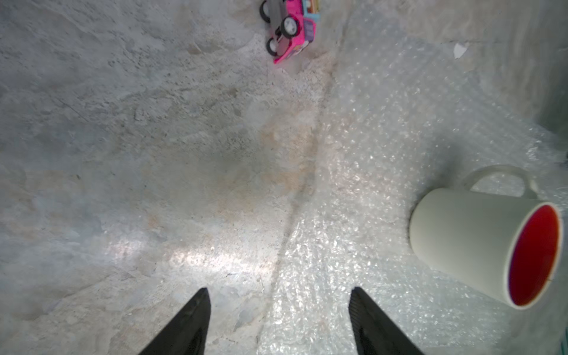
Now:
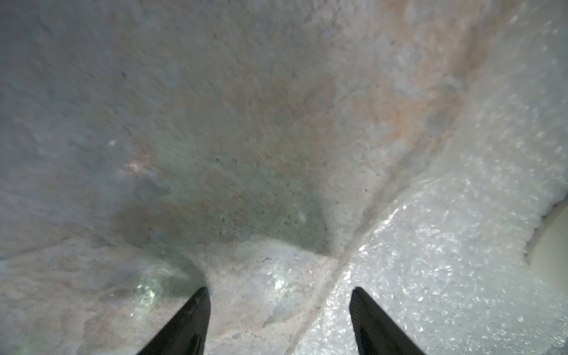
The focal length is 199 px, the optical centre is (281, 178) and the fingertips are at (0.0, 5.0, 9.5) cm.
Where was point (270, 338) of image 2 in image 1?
[241, 341]
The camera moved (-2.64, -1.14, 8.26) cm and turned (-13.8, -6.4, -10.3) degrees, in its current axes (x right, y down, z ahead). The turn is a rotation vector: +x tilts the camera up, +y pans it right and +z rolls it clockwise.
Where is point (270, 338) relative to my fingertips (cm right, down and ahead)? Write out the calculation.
In image 1: (241, 341)
Lens distortion: small
Without the rotation = (241, 341) rotated by (13.8, 6.4, 10.3) degrees = (248, 265)
Parallax in y = 265 − 338 = -73 px
Pixels from centre = 265 − 178 = 87 px
Depth = (focal length × move down − pixels from centre × move ahead) / parallax = (199 × (-1.14) − 87 × 8.26) / (-73) = (-226.86 − 718.62) / (-73) = -945.48 / (-73) = 13.0 cm
Right of the camera ≈ -0.7 cm
Down from the camera ≈ 9.8 cm
Offset = (right, down, depth) − fingertips = (-0.7, 9.8, 13.0) − (0.0, 5.0, 9.5) = (-0.7, 4.8, 3.5) cm
Between the fingers? no
